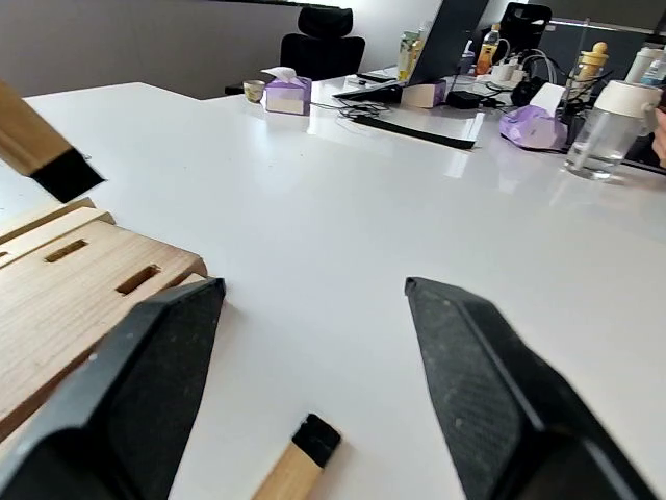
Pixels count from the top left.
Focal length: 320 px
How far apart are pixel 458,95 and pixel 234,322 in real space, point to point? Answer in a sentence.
The actual distance between pixel 458,95 and pixel 234,322 is close to 97.6 centimetres.
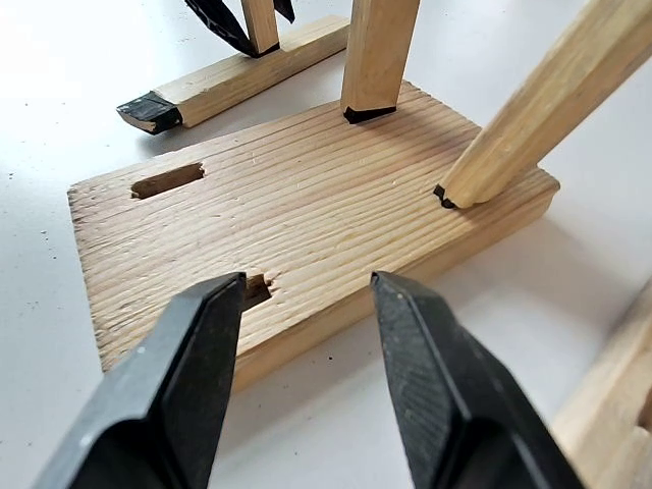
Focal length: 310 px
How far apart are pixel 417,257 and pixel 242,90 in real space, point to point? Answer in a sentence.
The actual distance between pixel 417,257 and pixel 242,90 is close to 20.4 centimetres.
